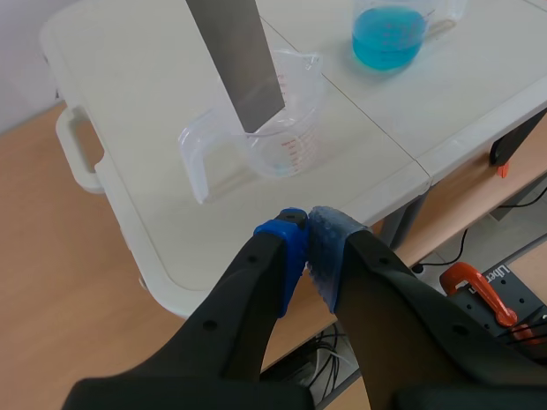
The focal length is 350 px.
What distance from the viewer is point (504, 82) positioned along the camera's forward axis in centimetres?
35.8

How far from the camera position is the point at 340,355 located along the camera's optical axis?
962 mm

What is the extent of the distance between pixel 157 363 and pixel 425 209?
54.2 cm

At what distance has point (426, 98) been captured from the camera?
0.36 m

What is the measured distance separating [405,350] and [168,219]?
0.29 metres

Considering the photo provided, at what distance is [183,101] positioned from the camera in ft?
1.34

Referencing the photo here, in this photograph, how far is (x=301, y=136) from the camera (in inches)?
11.24

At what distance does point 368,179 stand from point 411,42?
0.16 m

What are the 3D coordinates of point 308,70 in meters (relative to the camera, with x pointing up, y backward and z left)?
(0.112, -0.290, -0.029)

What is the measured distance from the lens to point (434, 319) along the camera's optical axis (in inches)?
2.67

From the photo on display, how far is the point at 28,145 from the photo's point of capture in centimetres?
71.7

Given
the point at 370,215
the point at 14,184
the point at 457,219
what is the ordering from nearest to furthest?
1. the point at 370,215
2. the point at 457,219
3. the point at 14,184

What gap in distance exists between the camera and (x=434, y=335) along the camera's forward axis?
0.06m

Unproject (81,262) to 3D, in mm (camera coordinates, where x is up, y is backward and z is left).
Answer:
(-96, -578, 321)

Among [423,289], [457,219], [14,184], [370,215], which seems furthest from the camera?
[14,184]

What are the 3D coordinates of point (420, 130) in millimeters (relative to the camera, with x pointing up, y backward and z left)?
(74, -345, -146)

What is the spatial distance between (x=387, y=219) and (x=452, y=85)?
161 mm

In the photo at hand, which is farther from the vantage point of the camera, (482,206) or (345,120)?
(482,206)

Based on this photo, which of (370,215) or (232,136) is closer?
(232,136)

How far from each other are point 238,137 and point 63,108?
25.89 inches

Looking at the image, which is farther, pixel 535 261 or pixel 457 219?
pixel 457 219

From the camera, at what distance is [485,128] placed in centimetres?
33.7

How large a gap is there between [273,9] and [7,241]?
23.40 inches
